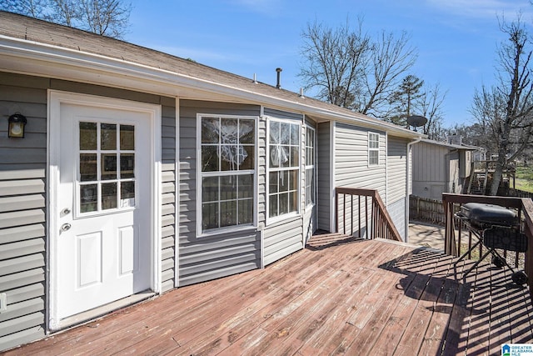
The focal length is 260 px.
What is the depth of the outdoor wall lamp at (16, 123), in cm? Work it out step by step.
Edges: (17, 112), (17, 138)
Real size: about 20.3 cm
Size in pixels = 138 - 112 = 26 px
Depth = focal length * real size / size in pixels = 260 * 20.3 / 26 = 203.0 cm
